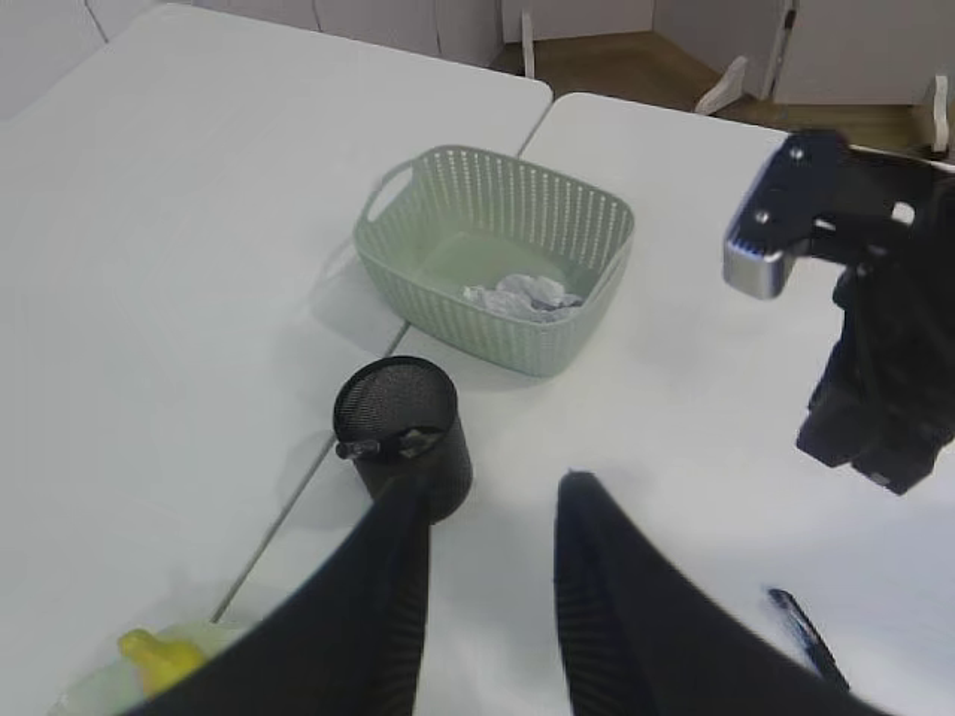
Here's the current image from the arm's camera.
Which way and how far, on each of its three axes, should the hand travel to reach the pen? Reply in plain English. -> 20.3 cm to the right, 27.2 cm down and 26.7 cm forward in the hand's frame.
